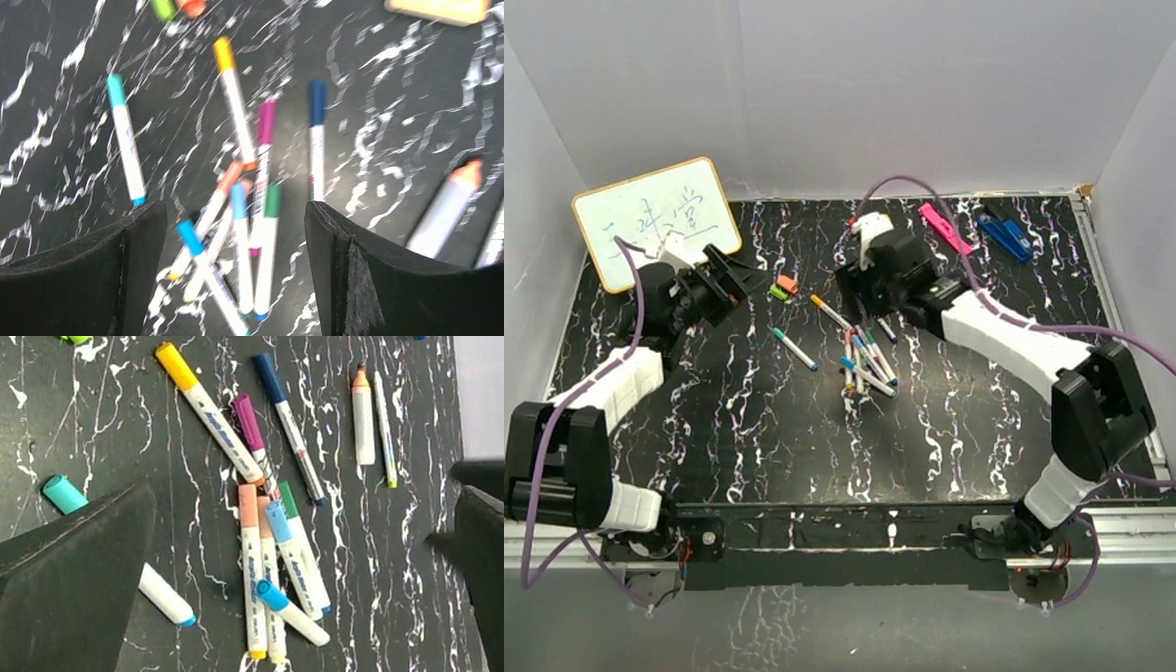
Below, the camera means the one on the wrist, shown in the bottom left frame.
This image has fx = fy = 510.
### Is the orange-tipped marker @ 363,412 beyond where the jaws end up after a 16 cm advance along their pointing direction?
Yep

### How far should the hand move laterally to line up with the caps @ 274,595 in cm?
Estimate: 2.1 cm left.

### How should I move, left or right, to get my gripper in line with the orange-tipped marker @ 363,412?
The answer is right.

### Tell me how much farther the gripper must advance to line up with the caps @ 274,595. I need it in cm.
5.5 cm along the approach axis.

